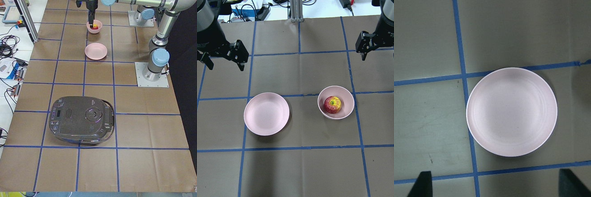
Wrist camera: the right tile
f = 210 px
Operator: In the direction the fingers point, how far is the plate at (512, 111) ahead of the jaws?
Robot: Looks like 12.5 inches.
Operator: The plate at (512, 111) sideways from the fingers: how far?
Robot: Approximately 2.7 inches to the right.
